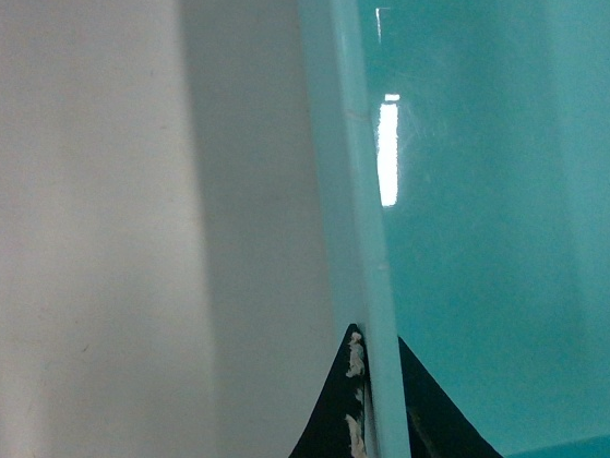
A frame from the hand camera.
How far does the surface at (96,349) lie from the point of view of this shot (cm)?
15.8 cm
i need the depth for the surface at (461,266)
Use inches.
6.3 in
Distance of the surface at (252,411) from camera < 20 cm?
Yes
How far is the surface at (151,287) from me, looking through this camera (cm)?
16.0 cm
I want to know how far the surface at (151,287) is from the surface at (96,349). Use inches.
1.1 in
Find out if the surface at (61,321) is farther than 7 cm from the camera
Yes
